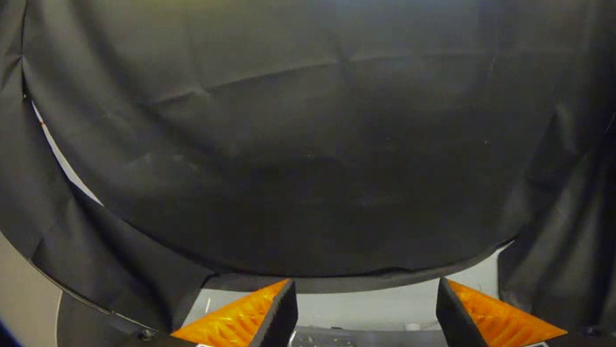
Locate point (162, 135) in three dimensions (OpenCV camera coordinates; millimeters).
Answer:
(-418, -115, 721)

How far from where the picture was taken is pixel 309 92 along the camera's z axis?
0.610 metres

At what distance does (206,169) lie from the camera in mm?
787

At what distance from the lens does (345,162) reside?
2.379 ft

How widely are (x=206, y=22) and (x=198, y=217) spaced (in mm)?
663

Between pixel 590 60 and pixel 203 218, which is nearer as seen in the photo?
pixel 590 60

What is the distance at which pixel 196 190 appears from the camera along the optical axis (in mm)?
823

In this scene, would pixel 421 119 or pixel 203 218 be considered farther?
pixel 203 218

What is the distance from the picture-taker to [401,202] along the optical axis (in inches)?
31.59

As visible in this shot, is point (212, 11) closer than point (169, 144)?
Yes

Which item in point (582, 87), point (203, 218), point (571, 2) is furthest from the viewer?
point (203, 218)

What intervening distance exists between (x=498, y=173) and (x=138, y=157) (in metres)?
1.084

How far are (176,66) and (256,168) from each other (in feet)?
1.227

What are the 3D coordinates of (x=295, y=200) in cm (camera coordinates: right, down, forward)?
(-3.9, 9.1, 83.1)

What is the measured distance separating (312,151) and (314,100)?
15.4 cm

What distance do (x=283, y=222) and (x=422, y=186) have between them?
1.387 ft

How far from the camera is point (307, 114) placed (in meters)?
0.648

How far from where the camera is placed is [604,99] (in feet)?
1.251

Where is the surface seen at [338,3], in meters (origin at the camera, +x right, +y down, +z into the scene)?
(0.039, -0.383, 0.463)

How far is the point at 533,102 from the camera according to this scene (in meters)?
0.532

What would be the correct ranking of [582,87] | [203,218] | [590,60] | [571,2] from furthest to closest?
1. [203,218]
2. [582,87]
3. [590,60]
4. [571,2]

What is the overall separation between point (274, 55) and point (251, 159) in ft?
1.037

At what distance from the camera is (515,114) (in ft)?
1.856
